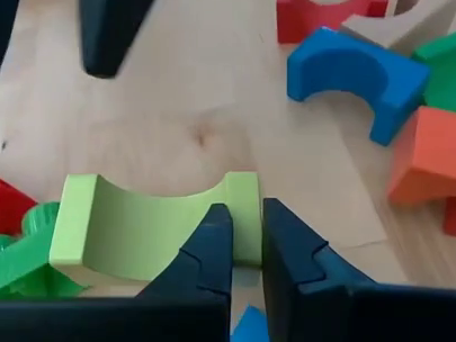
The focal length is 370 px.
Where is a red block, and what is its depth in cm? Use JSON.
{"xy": [304, 15], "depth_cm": 22.1}
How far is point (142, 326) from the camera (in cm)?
3.6
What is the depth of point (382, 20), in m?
0.183
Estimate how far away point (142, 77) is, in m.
0.242
